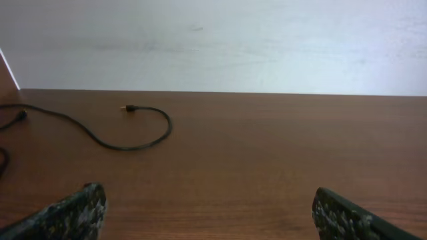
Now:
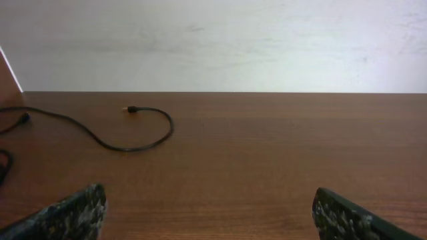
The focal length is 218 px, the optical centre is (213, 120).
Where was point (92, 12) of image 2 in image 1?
[91, 10]
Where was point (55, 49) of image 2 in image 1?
[53, 47]
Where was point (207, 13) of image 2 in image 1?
[207, 13]
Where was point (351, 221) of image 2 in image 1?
on the gripper
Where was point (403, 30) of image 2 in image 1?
[402, 33]
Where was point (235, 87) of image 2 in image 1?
[234, 88]
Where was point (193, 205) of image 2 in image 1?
[190, 205]
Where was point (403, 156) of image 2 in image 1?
[400, 158]
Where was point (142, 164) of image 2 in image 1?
[140, 163]
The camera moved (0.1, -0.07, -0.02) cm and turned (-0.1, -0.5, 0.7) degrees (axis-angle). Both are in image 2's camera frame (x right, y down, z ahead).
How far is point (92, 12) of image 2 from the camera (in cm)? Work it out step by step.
Same point in image 1: (91, 10)
Lens distortion: small
With the camera's turn undone = (91, 10) rotated by (0.1, 0.5, -0.7) degrees = (92, 12)
Parallax in x = 92 - 92 = 0 px, too small to triangulate
Estimated depth: about 52.9 cm
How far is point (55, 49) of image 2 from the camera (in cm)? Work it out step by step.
Same point in image 1: (53, 47)
Lens distortion: small
With the camera's turn undone = (53, 47) rotated by (0.1, 0.5, -0.7) degrees = (55, 49)
Parallax in x = 55 - 55 = 0 px, too small to triangulate
Estimated depth: about 57.3 cm
